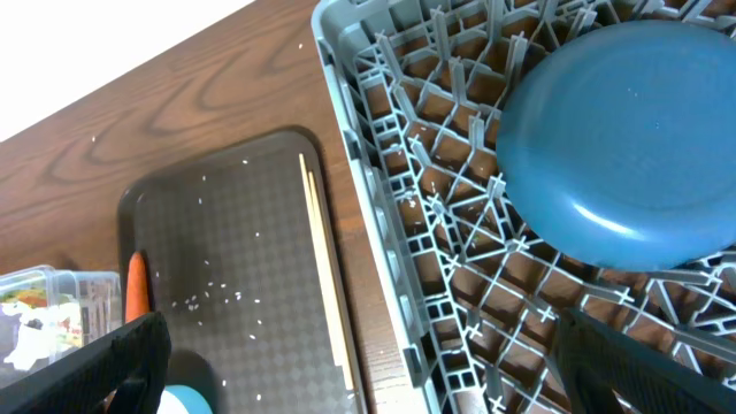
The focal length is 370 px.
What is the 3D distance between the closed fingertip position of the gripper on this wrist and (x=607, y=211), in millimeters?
238

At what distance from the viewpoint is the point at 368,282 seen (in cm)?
40.5

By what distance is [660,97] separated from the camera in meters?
0.256

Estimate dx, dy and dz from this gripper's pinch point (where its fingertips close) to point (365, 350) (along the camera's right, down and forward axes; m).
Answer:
(0.001, 0.119, 0.301)

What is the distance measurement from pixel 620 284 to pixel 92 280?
1.909 ft

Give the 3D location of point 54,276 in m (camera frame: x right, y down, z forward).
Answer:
(-0.350, 0.081, 0.417)

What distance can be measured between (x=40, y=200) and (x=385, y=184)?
0.555 metres

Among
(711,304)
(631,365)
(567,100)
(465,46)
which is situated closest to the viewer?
(631,365)

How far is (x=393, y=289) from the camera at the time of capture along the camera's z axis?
295mm

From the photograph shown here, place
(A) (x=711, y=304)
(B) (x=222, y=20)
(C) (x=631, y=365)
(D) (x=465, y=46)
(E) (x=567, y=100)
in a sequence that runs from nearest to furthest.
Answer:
(C) (x=631, y=365)
(E) (x=567, y=100)
(A) (x=711, y=304)
(D) (x=465, y=46)
(B) (x=222, y=20)

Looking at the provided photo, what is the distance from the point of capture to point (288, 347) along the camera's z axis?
1.370ft

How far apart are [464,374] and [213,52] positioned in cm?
50.2

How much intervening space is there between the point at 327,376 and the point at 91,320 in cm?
29.4

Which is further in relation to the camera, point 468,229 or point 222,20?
point 222,20

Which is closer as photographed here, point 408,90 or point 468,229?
point 468,229

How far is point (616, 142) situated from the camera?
0.856ft

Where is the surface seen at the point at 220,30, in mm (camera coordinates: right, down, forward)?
(-199, -240, 511)

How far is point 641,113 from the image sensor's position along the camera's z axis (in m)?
0.259

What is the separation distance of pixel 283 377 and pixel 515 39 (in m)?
0.407

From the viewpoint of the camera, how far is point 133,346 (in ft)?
0.259

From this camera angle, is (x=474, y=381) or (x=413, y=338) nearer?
(x=413, y=338)

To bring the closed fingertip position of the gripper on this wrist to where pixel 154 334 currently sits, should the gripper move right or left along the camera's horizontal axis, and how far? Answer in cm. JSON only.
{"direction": "left", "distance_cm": 4.9}

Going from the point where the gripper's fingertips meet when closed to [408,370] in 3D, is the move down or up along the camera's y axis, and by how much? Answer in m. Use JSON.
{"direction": "down", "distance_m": 0.092}

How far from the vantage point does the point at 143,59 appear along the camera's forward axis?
538 mm

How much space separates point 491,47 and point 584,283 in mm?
248

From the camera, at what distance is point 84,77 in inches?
21.22

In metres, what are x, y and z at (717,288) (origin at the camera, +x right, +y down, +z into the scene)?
(0.282, 0.067, 0.297)
